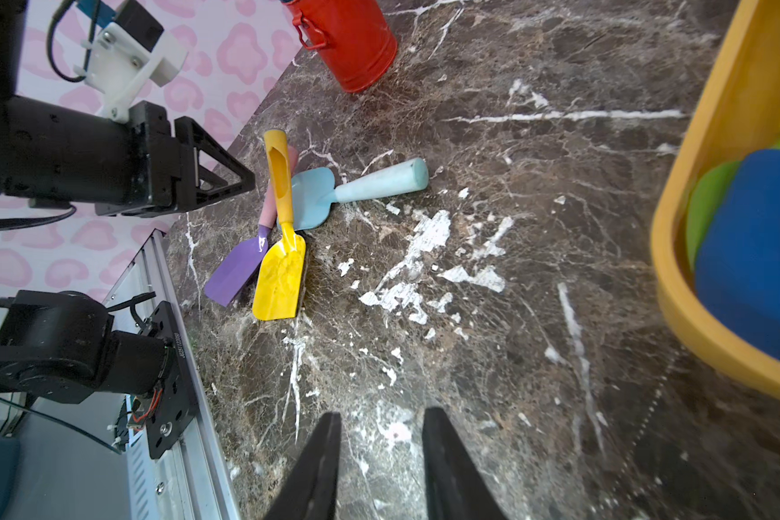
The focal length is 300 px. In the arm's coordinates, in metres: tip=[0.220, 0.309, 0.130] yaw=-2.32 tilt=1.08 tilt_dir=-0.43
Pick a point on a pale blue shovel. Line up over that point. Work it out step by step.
Pale blue shovel: pixel (401, 178)
Spot straight below the gripper: (475, 439)
Gap right in the image ≈ -0.024 m
Gap up in the image ≈ 0.181 m
Image right, in the arm's axes = (cos(yaw), sin(yaw)) = (cos(-2.32), sin(-2.32)) = (-0.681, -0.732)
Image up, in the arm's axes = (-sin(yaw), cos(yaw)) = (0.732, -0.681)
Move = gap right × image right + gap up × image up = -0.024 × (-0.681, -0.732) + 0.181 × (0.732, -0.681) = (0.149, -0.106) m
Goal = tip + move = (0.220, 0.309) + (0.149, -0.106) = (0.369, 0.203) m
Length of the move = √(0.149² + (-0.106)²) = 0.183 m
Already lined up (within 0.02 m)? 0.183 ≥ 0.02, so no
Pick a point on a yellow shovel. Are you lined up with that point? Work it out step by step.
Yellow shovel: pixel (279, 280)
Spot straight below the gripper: (475, 439)
Gap right in the image ≈ -0.183 m
Gap up in the image ≈ 0.140 m
Image right, in the arm's axes = (cos(yaw), sin(yaw)) = (cos(-2.32), sin(-2.32)) = (-0.681, -0.732)
Image up, in the arm's axes = (-sin(yaw), cos(yaw)) = (0.732, -0.681)
Move = gap right × image right + gap up × image up = -0.183 × (-0.681, -0.732) + 0.140 × (0.732, -0.681) = (0.227, 0.039) m
Goal = tip + move = (0.220, 0.309) + (0.227, 0.039) = (0.447, 0.348) m
Length of the move = √(0.227² + 0.039²) = 0.230 m
Lined up (within 0.02 m)? 0.230 ≥ 0.02, so no
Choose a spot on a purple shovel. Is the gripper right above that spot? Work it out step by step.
Purple shovel: pixel (241, 264)
Spot straight below the gripper: (475, 439)
Gap right in the image ≈ -0.245 m
Gap up in the image ≈ 0.172 m
Image right, in the arm's axes = (cos(yaw), sin(yaw)) = (cos(-2.32), sin(-2.32)) = (-0.681, -0.732)
Image up, in the arm's axes = (-sin(yaw), cos(yaw)) = (0.732, -0.681)
Move = gap right × image right + gap up × image up = -0.245 × (-0.681, -0.732) + 0.172 × (0.732, -0.681) = (0.293, 0.062) m
Goal = tip + move = (0.220, 0.309) + (0.293, 0.062) = (0.513, 0.371) m
Length of the move = √(0.293² + 0.062²) = 0.299 m
Lined up (within 0.02 m)? 0.299 ≥ 0.02, so no
